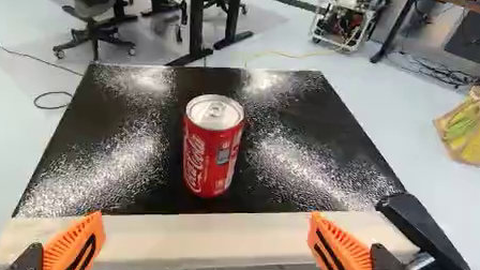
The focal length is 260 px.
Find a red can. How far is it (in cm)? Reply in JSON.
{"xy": [213, 117], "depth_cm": 23.9}
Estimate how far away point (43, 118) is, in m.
1.56
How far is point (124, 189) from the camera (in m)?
0.30
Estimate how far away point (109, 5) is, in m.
1.86
